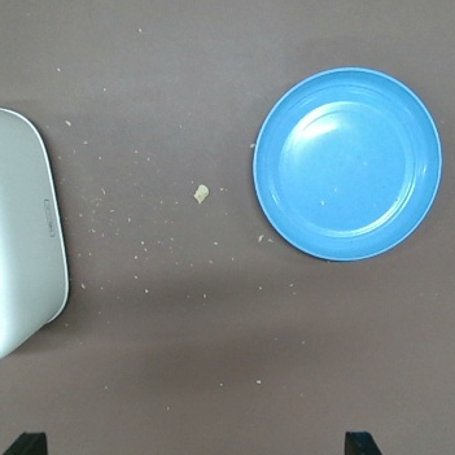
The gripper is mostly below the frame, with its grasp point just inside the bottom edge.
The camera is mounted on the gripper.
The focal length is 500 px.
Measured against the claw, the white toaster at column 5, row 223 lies left.
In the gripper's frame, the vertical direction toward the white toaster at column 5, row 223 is up.
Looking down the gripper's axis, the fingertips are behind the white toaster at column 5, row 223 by 24.5 cm.
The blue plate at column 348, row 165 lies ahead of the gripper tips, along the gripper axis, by 38.6 cm.
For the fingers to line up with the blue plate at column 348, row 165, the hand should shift 13.6 cm to the right.
